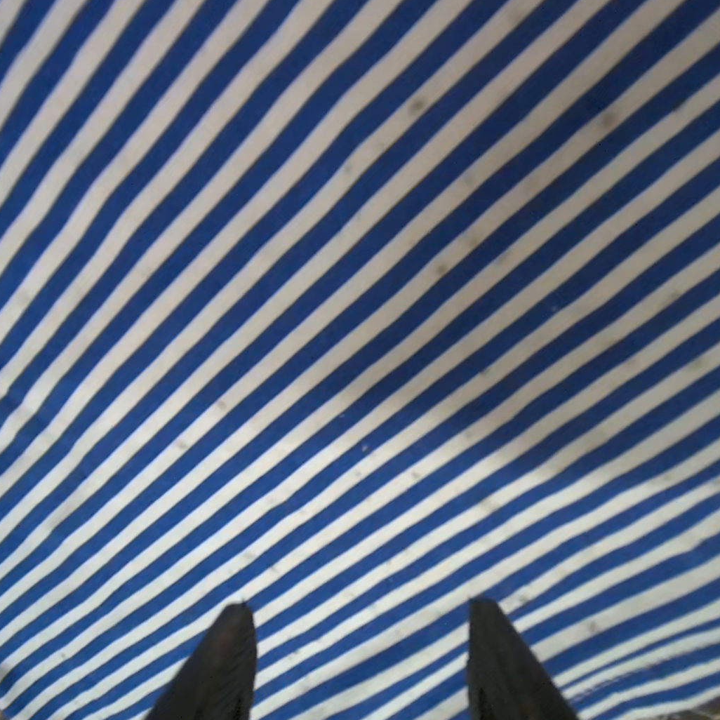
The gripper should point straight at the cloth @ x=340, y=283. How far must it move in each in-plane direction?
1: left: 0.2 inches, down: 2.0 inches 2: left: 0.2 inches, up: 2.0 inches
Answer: 2
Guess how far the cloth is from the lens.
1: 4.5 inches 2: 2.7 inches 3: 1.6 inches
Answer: 1
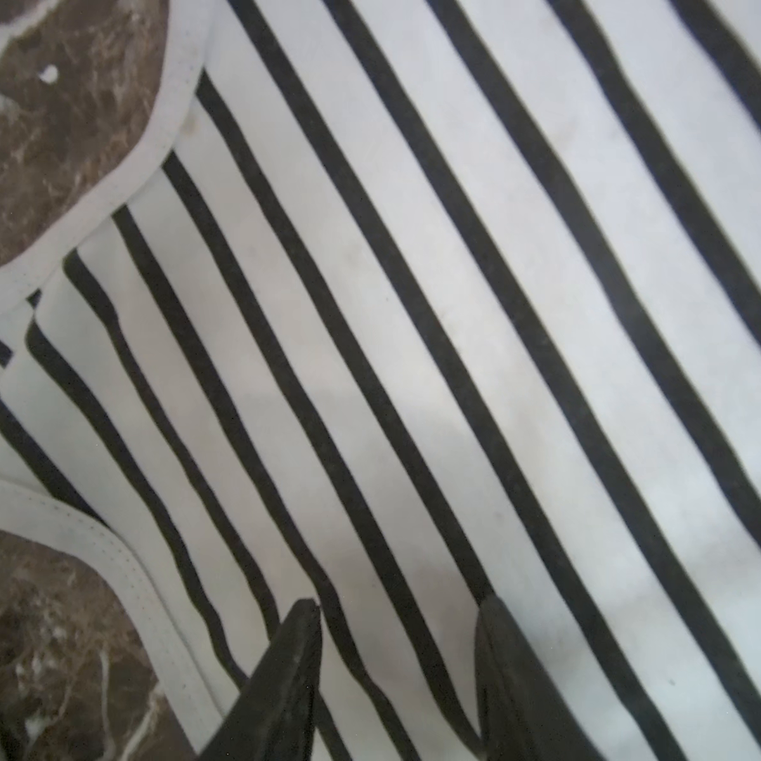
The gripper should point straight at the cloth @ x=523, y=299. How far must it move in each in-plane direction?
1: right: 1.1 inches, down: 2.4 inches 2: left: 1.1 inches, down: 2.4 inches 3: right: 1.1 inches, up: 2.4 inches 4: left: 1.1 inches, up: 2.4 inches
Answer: 3
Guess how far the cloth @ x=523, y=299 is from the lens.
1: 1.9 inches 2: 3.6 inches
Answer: 2
